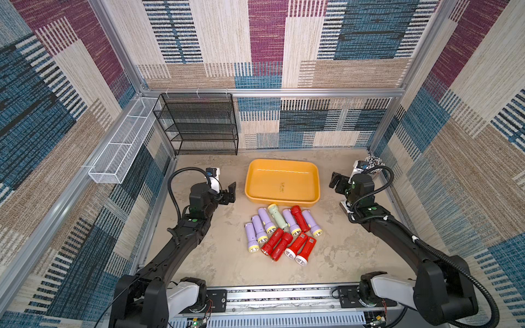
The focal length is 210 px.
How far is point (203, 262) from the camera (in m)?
0.839
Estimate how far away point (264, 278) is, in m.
0.797
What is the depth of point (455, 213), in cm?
72.0
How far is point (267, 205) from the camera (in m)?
0.961
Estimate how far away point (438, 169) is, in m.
0.789
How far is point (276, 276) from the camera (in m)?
0.806
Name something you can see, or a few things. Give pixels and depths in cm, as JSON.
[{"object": "red flashlight", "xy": [301, 258], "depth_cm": 79.8}]
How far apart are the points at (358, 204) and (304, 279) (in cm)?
37.2
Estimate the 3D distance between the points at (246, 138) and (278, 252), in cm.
65.5
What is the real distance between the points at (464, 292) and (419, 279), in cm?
7.5
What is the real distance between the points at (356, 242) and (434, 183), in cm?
38.3
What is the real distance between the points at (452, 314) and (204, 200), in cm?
63.6
